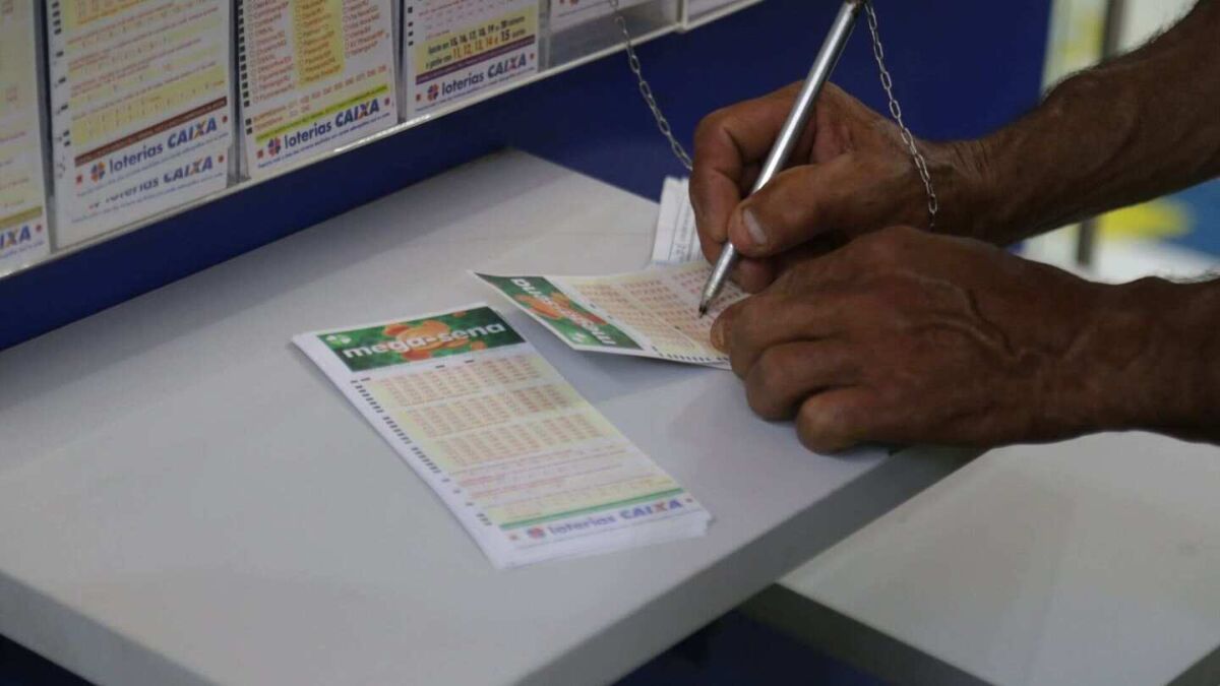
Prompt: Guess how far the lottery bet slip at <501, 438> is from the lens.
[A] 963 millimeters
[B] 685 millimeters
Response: A

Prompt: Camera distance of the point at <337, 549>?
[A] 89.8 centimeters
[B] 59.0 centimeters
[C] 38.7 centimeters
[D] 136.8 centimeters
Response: A

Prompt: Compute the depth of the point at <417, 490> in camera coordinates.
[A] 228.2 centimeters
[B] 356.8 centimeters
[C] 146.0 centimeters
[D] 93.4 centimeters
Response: D

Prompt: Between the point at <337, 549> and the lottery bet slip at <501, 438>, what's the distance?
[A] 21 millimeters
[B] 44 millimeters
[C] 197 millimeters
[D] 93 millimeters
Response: D

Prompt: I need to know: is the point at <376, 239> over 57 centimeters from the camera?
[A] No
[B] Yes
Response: B

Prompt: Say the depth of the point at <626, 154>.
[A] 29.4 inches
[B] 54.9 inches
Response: B

